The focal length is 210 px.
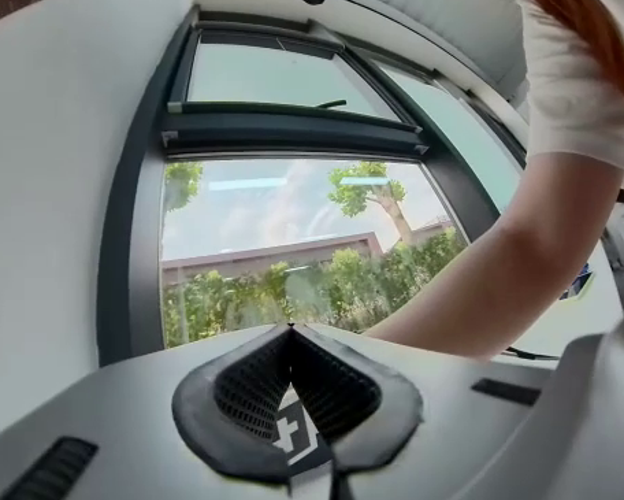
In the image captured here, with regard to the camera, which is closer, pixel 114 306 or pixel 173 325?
pixel 114 306

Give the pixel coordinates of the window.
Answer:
(290,226)

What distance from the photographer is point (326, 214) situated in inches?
22.05

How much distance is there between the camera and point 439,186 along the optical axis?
0.691 metres

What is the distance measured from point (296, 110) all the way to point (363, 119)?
22.2 cm

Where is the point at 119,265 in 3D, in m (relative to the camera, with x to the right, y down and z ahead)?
(-0.238, 0.027, 0.198)

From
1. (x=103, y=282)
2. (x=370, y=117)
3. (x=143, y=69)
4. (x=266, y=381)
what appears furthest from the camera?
(x=370, y=117)

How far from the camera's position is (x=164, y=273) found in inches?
14.30

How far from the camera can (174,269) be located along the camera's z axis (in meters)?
0.378

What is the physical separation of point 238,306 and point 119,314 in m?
0.257

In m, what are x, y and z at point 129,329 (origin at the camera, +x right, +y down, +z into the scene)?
(-0.215, 0.104, 0.191)

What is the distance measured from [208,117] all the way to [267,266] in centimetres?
37.8

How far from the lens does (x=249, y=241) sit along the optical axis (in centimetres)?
46.9

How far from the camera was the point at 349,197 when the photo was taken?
23.65 inches

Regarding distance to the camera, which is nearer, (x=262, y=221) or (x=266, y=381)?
(x=266, y=381)

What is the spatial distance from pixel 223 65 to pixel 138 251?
751mm

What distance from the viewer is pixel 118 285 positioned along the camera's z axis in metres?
0.190

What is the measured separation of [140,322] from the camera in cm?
22.2
